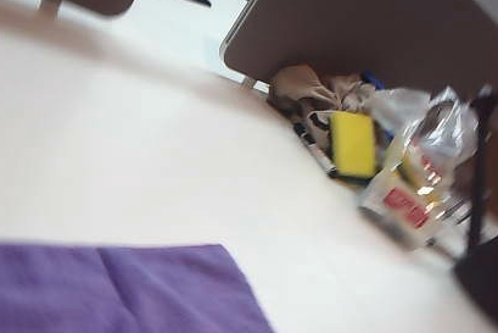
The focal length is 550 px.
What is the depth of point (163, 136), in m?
0.634
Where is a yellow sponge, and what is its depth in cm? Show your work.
Location: (352, 131)
Edges: (351, 113), (354, 176)
Size in pixels = sqrt((354 - 351)^2 + (176 - 113)^2) = 63 px
True size: about 11.0 cm
Distance from the camera = focal length * true size / size in pixels = 550 * 11.0 / 63 = 96.0 cm
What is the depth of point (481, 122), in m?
0.919
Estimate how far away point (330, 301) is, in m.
0.571
